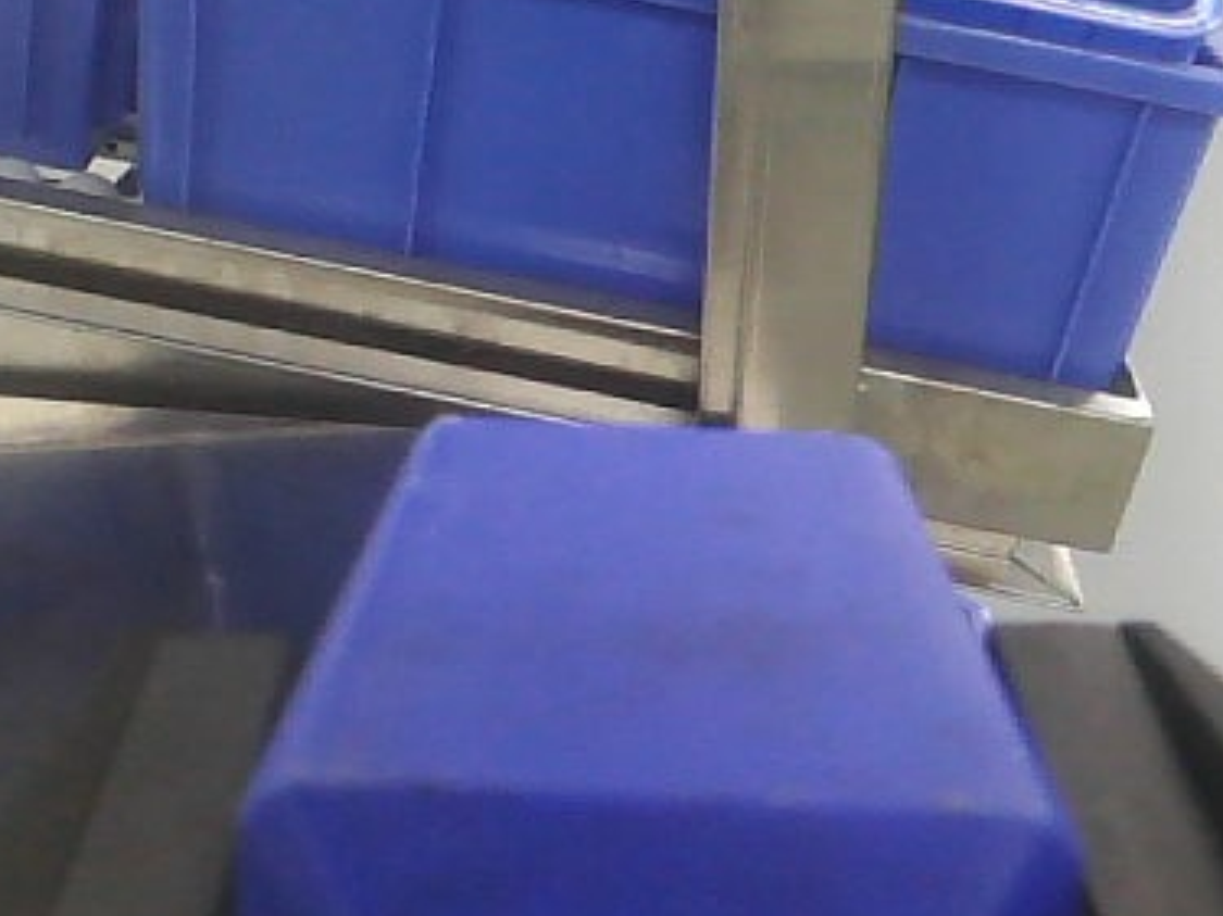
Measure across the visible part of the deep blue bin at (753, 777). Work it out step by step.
Actual size ≈ 3.8 cm
Edge pixels: (259, 777), (1045, 777)
Size in pixels = 1045 − 259 = 786 px
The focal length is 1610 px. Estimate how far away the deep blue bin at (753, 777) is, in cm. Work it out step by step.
Depth = focal length × actual size / size in pixels = 1610 × 3.8 / 786 = 7.8 cm
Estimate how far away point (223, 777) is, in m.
0.09
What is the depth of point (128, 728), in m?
0.09
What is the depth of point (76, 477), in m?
0.59
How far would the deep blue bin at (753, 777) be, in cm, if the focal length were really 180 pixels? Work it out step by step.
Depth = focal length × actual size / size in pixels = 180 × 3.8 / 786 = 0.9 cm
